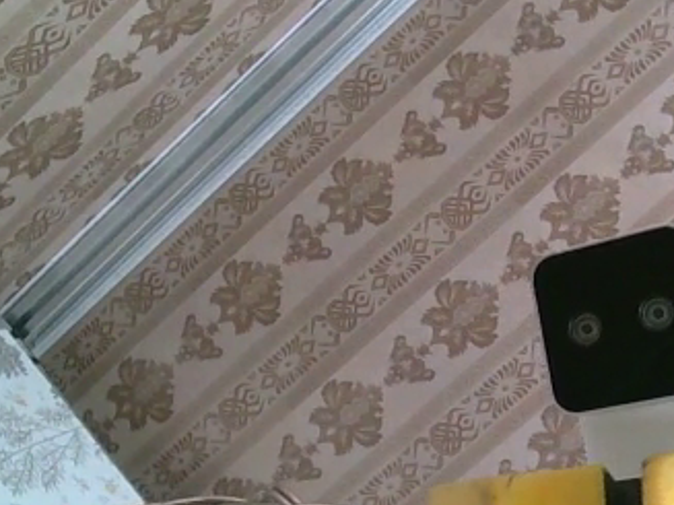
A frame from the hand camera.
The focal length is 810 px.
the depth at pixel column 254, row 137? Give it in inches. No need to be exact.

about 29 inches

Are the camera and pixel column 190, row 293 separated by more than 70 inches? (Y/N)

N

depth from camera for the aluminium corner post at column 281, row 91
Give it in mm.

about 728 millimetres

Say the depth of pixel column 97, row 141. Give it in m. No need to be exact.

about 0.67 metres

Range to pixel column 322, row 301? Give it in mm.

about 724 millimetres

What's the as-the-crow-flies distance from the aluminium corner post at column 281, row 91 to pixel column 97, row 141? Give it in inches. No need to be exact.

about 6 inches

